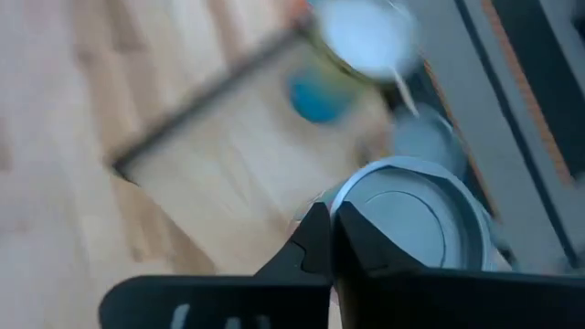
> How far do you reckon the silvery lid at pixel column 416, row 212 is from the spot at column 170, row 183 in millimetres?
181 mm.
> How much distance separates the camera from the silvery lid at pixel column 416, row 212 in millimetres?
120 mm.
> Where along the depth axis is the spot at column 179, row 302, counting from the camera in millimetres?
36 mm.
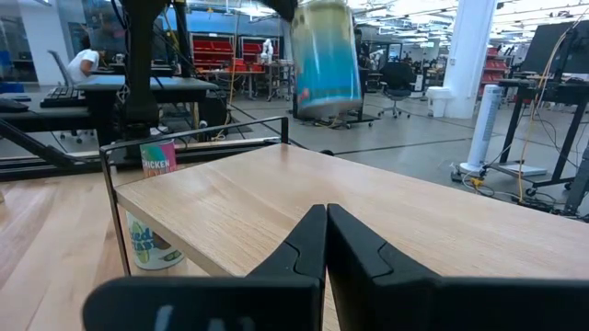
> How far do you reckon the spot at column 30, row 147 is from the shelf at pixel column 230, row 202 in millimetres?
614 mm.
> How much distance separates the camera from the shelf at pixel column 230, row 202 in millimetres?
215 mm.
> Where along the depth axis is the spot at column 355, row 133, counting from the camera in millimetres?
4074 mm.
